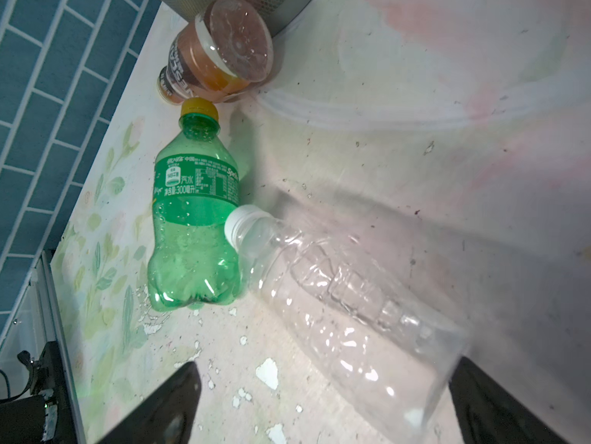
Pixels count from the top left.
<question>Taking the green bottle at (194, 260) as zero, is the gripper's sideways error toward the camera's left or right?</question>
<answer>right</answer>
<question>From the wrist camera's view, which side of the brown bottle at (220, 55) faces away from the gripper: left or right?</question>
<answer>left</answer>
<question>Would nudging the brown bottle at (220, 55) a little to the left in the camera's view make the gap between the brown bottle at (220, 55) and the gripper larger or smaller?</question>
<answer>larger</answer>
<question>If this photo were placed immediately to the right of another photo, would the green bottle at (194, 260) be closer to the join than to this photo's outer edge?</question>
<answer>yes</answer>
